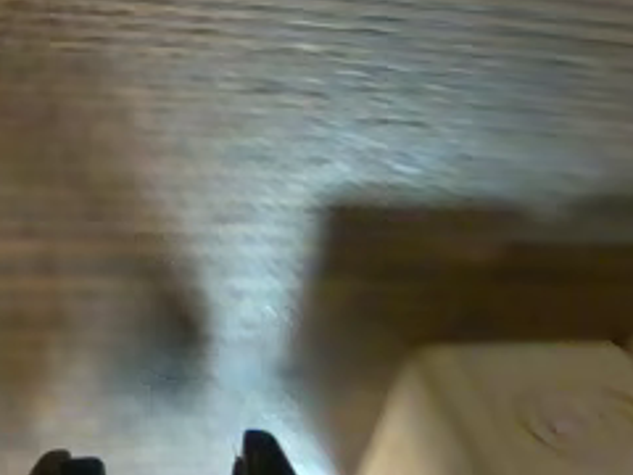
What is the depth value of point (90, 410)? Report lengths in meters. 0.099 m
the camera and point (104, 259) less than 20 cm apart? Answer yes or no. yes
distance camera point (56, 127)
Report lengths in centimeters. 7.6 cm
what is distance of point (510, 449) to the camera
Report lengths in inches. 3.9 in
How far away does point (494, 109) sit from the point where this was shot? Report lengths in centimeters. 9.2 cm
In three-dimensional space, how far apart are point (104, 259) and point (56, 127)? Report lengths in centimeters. 1.6 cm
